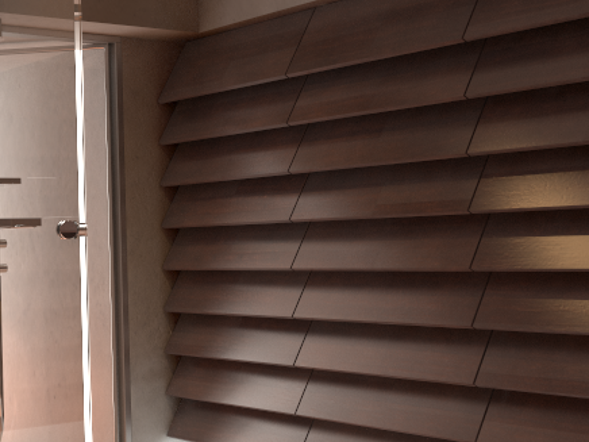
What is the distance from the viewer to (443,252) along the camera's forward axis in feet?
13.3

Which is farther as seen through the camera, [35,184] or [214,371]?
[214,371]

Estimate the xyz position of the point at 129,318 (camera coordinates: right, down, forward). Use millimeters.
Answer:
(-734, 433, 5382)

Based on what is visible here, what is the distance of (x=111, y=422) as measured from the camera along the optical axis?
5.38 m

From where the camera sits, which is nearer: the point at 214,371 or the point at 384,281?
the point at 384,281

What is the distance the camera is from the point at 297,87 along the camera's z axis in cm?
479

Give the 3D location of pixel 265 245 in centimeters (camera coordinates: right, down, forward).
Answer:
(-12, 10, 492)

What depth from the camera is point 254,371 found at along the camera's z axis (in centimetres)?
504

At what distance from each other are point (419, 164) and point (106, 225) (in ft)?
5.69

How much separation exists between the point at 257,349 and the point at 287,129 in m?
0.91

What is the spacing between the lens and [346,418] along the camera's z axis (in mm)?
4444

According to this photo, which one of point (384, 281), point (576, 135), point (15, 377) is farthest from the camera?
point (384, 281)

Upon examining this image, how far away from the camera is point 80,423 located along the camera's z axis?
110 inches

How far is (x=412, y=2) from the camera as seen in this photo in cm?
427

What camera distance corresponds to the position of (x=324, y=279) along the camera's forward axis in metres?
4.66

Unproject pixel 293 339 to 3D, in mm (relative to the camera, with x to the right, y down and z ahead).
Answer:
(-1, 472, 4774)

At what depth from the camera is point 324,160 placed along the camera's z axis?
14.9ft

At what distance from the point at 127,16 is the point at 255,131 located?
741 millimetres

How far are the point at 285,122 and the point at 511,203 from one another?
1230 millimetres

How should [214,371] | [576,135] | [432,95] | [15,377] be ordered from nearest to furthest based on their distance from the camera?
[15,377]
[576,135]
[432,95]
[214,371]

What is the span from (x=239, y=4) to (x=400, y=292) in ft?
5.11

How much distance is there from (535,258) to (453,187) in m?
0.46

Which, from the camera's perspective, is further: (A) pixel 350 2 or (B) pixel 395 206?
(A) pixel 350 2
